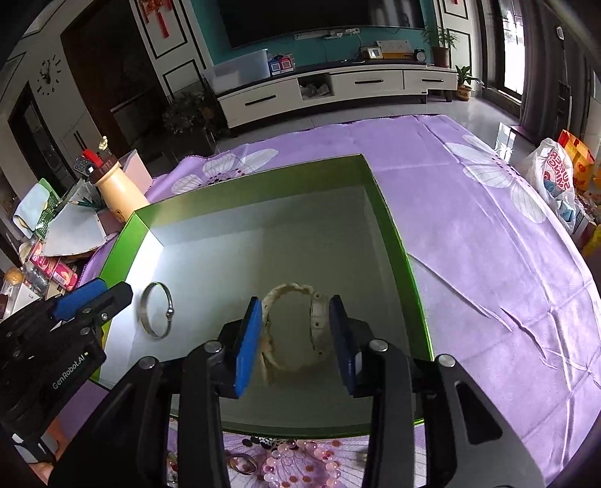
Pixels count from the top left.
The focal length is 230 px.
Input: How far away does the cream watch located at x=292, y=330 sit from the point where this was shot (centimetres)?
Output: 17.3
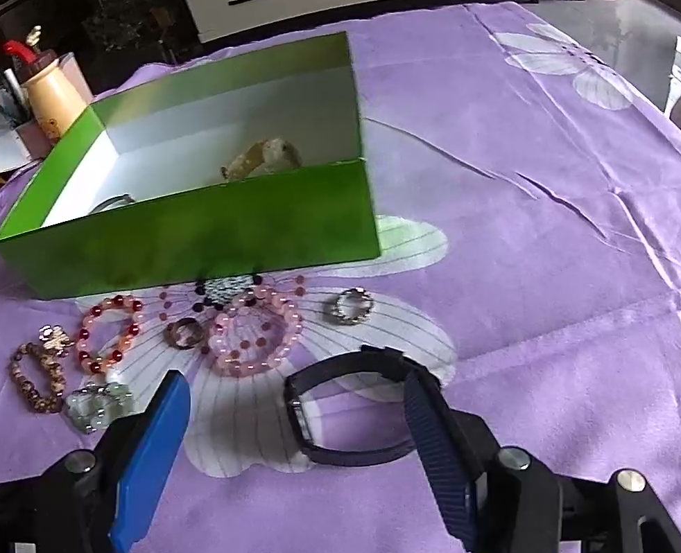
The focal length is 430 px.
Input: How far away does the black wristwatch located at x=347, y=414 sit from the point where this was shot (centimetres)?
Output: 20.1
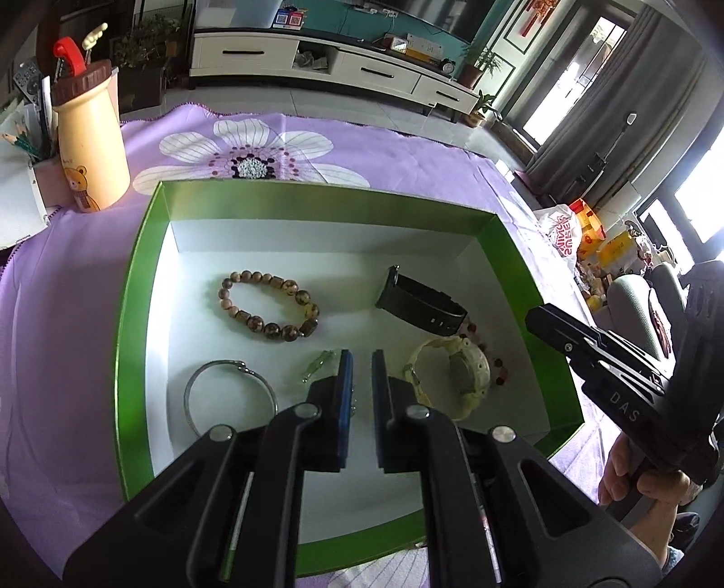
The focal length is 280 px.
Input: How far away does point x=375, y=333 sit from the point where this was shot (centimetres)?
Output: 20.9
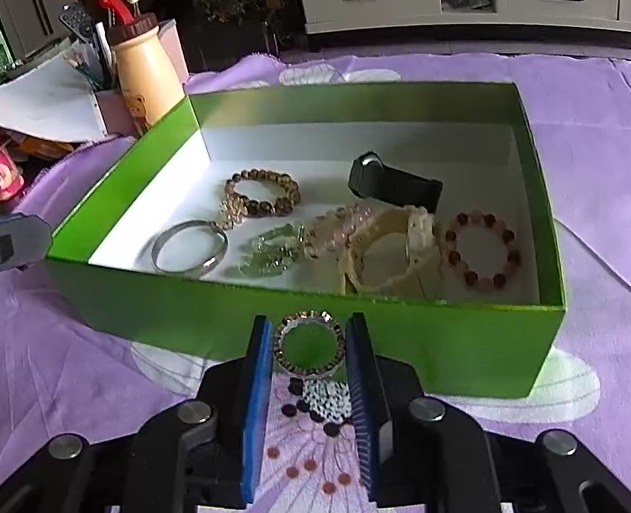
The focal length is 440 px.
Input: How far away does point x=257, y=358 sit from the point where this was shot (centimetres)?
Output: 10.1
